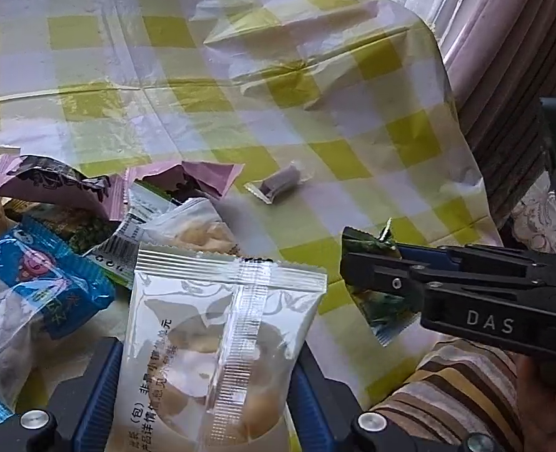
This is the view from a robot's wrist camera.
How far back from the lens is the pink wrapper seen at (x=59, y=184) (mm)? A rough figure will do. Write numbers in words. one hundred eighty-seven millimetres
Tell me the distance between the blue packet seen at (x=9, y=309) and the white translucent snack packet seen at (x=215, y=372). In mm, please. A rough figure will do. Write numbers in words. one hundred twenty-one millimetres
Depth to the white translucent snack packet seen at (x=215, y=372), please. In mm, please. A rough figure will do. Write numbers in words. eighty-nine millimetres
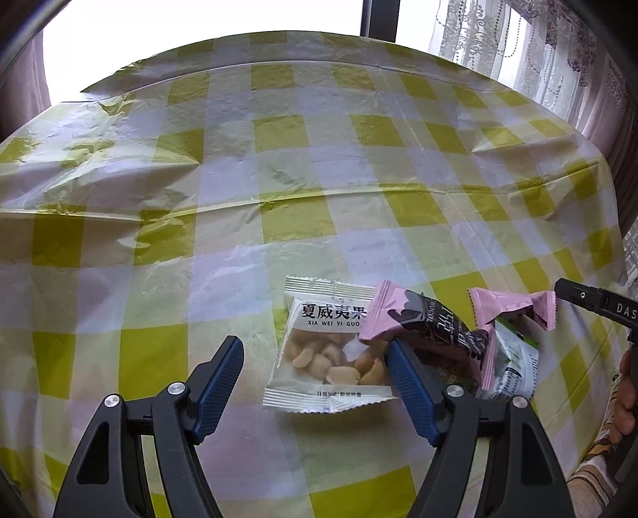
How far back from the lens is the crinkled plastic tablecloth seen at (x=302, y=167) (mm)? A rough figure will do. Write numbers in words. two hundred eighteen millimetres
Tell me the distance between the spot at pixel (x=407, y=369) and the crinkled plastic tablecloth seen at (x=302, y=167). In mm, please. A rough figure will do. Write numbers in words. one hundred ninety-seven millimetres
Depth to the spot at pixel (x=430, y=338), please. In mm, please. A rough figure will do. Write numbers in words. one hundred nine millimetres
